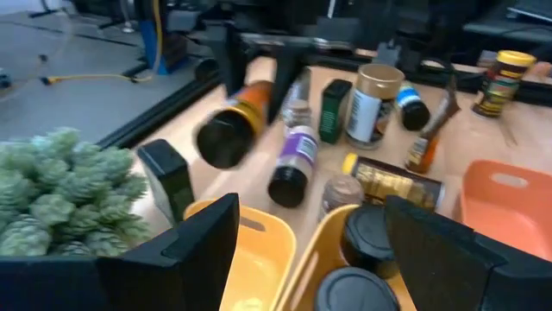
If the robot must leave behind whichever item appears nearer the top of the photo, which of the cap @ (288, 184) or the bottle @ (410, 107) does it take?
the cap
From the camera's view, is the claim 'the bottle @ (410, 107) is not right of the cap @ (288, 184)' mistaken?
yes
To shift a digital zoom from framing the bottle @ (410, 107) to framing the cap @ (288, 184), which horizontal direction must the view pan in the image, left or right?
left
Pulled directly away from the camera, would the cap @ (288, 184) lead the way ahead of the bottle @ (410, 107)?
no
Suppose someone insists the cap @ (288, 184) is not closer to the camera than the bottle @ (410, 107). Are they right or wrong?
wrong
